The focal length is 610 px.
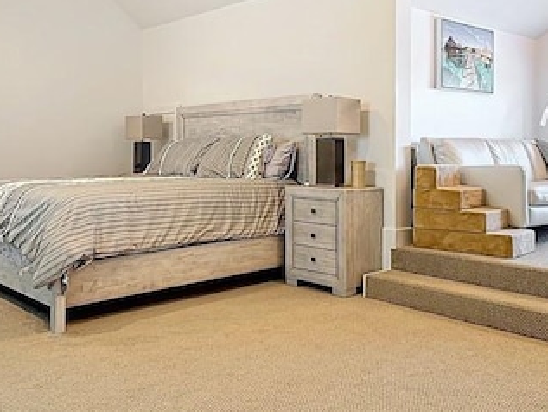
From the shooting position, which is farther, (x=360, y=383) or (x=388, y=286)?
(x=388, y=286)

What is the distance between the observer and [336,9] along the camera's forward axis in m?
4.68

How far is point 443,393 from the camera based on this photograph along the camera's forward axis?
2.60 metres

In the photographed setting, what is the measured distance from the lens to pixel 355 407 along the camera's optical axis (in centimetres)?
248

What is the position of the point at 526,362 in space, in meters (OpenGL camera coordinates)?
(1.20, -0.73, -2.96)

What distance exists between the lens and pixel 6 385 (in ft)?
9.03

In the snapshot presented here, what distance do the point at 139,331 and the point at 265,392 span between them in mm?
1131

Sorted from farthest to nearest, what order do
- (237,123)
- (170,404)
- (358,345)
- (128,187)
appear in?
(237,123) → (128,187) → (358,345) → (170,404)

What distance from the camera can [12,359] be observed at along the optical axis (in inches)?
121

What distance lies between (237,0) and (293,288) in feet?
9.13

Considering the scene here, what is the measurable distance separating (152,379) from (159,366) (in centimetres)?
17

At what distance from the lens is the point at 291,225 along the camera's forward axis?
4535 mm

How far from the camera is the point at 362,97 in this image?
455 cm

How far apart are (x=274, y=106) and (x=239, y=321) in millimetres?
2164

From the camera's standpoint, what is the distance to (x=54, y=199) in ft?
11.7

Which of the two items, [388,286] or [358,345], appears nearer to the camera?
[358,345]

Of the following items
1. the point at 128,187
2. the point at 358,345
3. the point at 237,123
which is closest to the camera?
the point at 358,345

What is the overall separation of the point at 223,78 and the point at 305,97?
127cm

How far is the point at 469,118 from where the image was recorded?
600 centimetres

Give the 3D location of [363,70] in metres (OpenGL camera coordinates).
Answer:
(0.68, 1.03, -4.53)

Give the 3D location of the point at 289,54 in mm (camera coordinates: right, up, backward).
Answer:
(137, 1304, -5145)

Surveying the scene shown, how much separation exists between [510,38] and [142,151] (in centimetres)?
418
